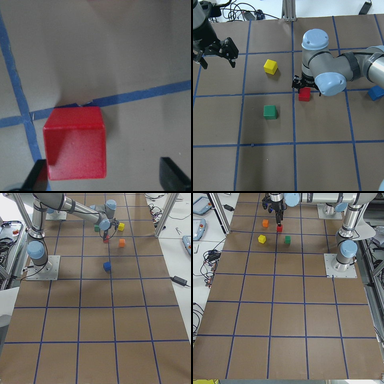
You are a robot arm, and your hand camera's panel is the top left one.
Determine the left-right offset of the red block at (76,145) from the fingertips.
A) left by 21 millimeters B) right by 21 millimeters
A) left by 21 millimeters
